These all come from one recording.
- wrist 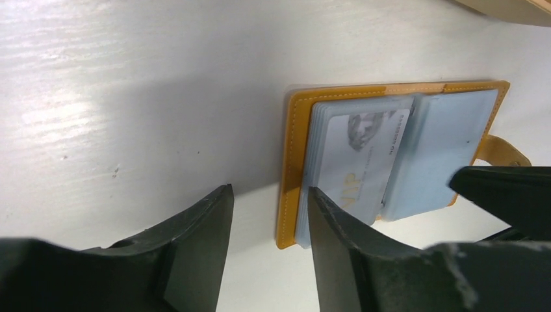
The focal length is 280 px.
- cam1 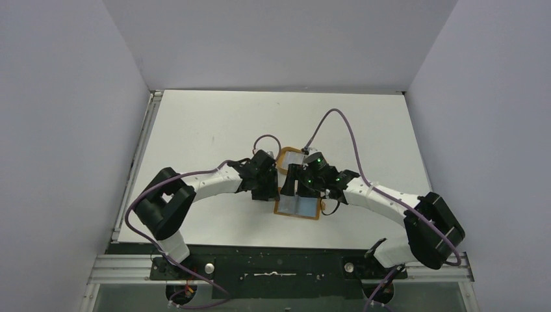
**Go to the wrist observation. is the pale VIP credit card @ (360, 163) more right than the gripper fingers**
Yes

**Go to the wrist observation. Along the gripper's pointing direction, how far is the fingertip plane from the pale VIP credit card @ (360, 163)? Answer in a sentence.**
The pale VIP credit card @ (360, 163) is 0.7 inches ahead.

